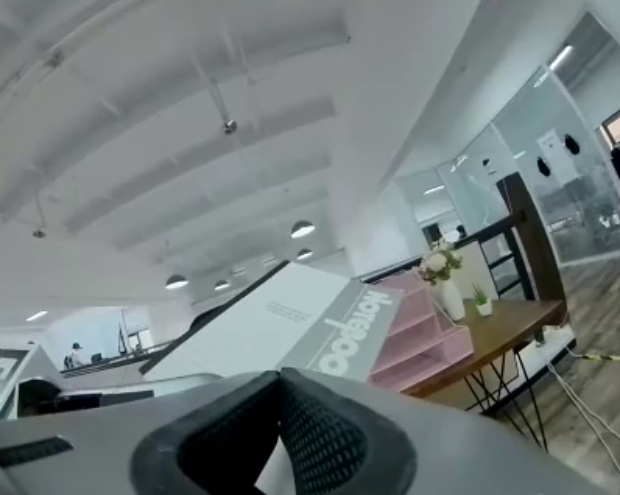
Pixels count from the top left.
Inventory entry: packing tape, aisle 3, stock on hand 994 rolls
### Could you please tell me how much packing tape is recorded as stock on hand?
994 rolls

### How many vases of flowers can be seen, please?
There is one vase of flowers.

### Of the surface at (250, 126) and the notebook cover @ (282, 318), which sits deeper in the scene?
surface at (250, 126)

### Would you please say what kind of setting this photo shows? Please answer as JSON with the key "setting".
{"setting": "office"}

### Give me the depth of the surface at (126, 70). Measure in metres. Digits only.
1.66

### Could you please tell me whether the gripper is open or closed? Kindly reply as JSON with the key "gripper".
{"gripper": "closed"}

